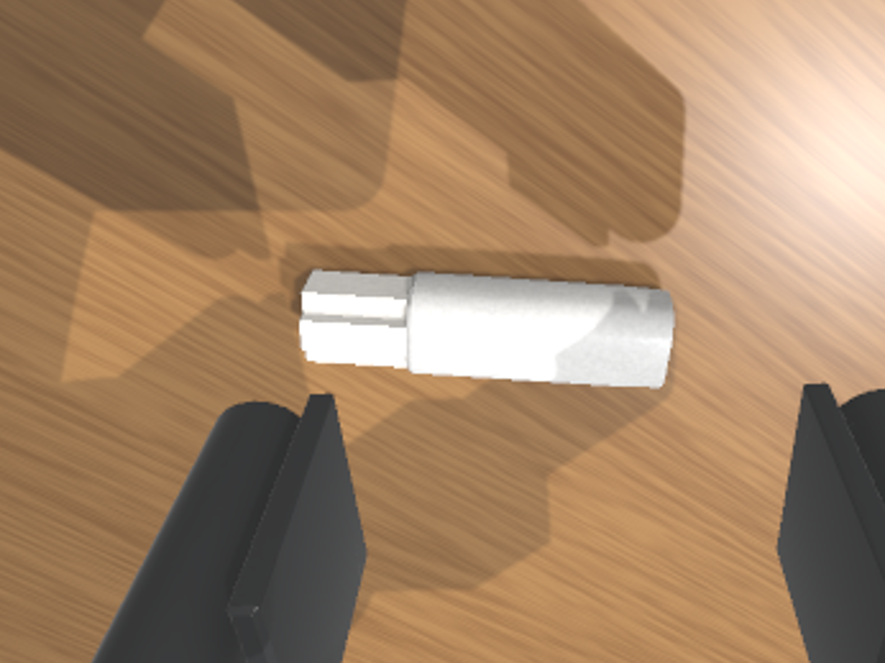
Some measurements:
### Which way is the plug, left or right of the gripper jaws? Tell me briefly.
That's left.

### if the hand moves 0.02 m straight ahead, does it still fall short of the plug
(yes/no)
yes

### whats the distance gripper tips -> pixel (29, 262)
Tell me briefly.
0.090 m, roughly.

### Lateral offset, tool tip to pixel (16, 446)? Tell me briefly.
0.093 m left, approximately.

